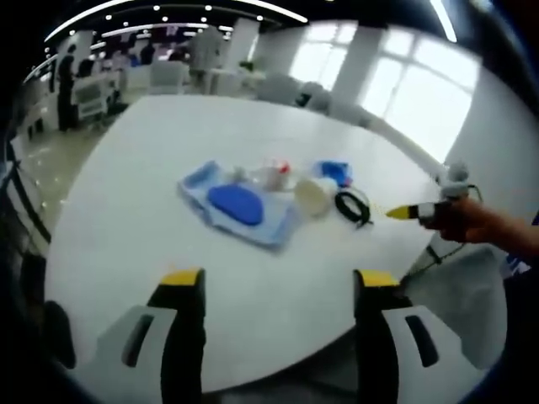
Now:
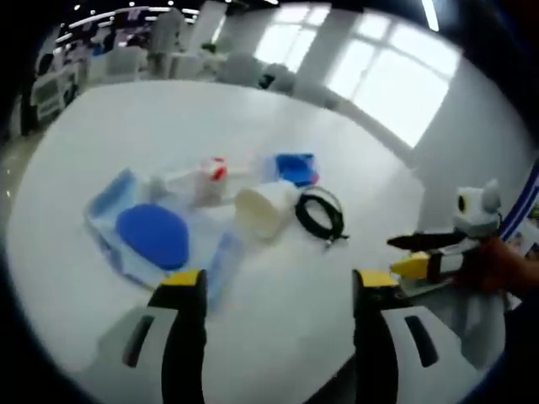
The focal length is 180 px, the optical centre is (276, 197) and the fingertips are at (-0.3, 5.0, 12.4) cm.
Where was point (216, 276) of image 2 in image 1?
[283, 231]
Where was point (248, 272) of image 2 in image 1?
[302, 235]
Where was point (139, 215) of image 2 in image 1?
[227, 190]
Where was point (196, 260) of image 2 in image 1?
[268, 221]
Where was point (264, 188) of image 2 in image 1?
[317, 180]
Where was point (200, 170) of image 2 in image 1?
[271, 166]
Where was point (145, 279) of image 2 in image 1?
[232, 229]
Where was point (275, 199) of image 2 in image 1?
[324, 188]
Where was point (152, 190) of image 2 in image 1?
[235, 176]
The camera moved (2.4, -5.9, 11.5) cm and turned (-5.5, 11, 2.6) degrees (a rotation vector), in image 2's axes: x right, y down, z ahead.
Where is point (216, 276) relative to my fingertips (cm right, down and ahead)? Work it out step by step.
In image 1: (283, 231)
Lens distortion: too large to triangulate
Estimated depth: about 17.9 cm
Right of the camera: about -6.7 cm
Down from the camera: about 8.8 cm
From the fingertips = (right, down, depth) - fingertips = (-6.7, 8.8, 17.9) - (-0.3, 5.0, 12.4) = (-6.4, 3.8, 5.5) cm
Between the fingers? no
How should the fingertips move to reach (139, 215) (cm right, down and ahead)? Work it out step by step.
In image 1: (227, 190)
Lens distortion: too large to triangulate
Estimated depth: about 17.9 cm
Right of the camera: about -17.5 cm
Down from the camera: about 2.2 cm
From the fingertips = (right, down, depth) - fingertips = (-17.5, 2.2, 17.9) - (-0.3, 5.0, 12.4) = (-17.2, -2.8, 5.5) cm
Between the fingers? no
